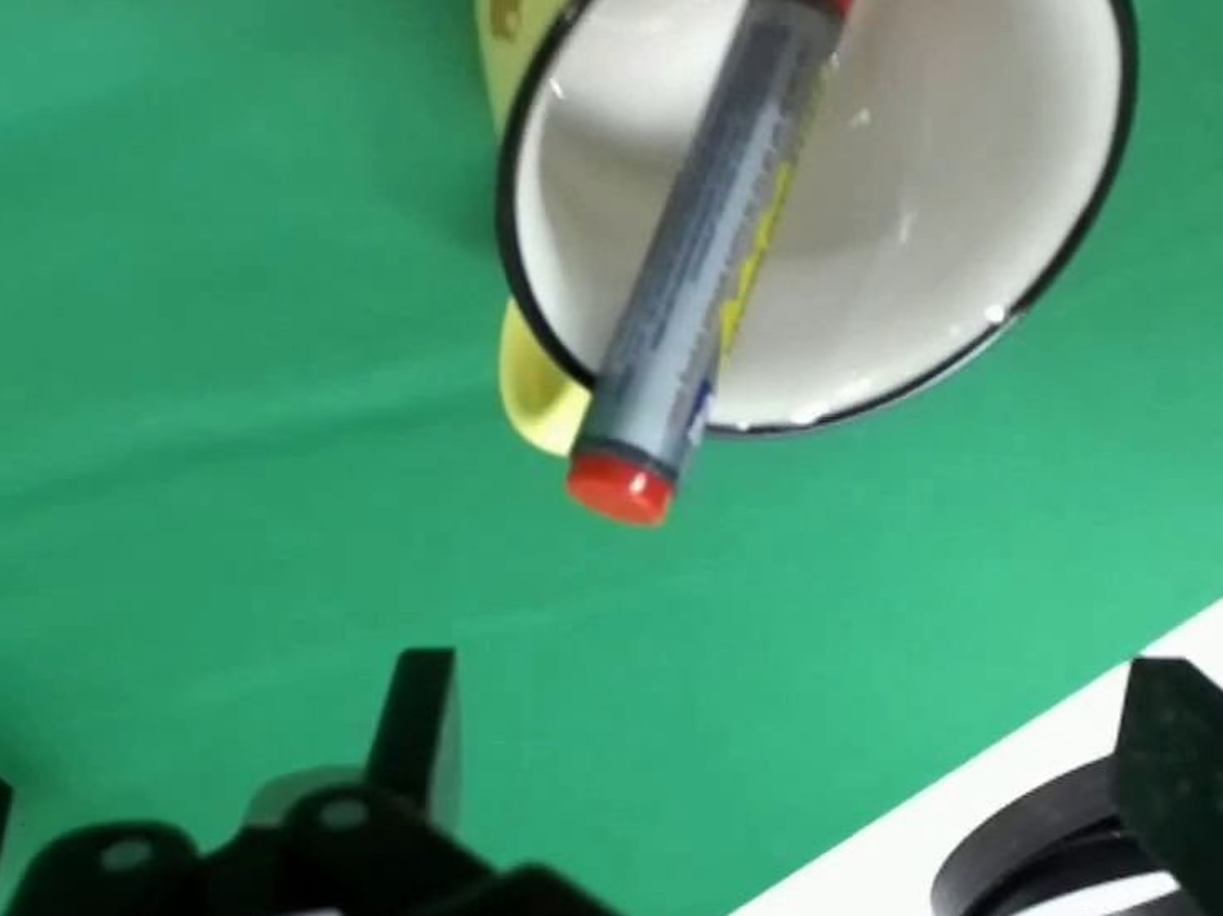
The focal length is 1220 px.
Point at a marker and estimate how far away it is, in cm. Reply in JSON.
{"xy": [708, 229], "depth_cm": 17.4}
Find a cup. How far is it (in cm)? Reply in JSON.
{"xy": [935, 181], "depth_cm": 19.9}
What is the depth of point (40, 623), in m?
0.35
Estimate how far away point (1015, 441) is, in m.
0.36
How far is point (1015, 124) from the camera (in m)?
0.19
